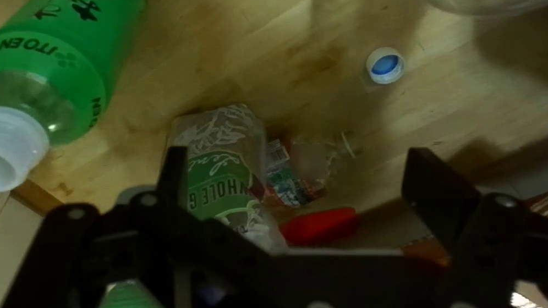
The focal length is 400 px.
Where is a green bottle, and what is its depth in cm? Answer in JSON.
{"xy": [52, 56], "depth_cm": 18.2}
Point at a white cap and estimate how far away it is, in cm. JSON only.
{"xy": [3, 147], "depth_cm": 15.7}
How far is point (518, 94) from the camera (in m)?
0.384
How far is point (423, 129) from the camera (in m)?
0.410
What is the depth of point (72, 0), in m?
0.221
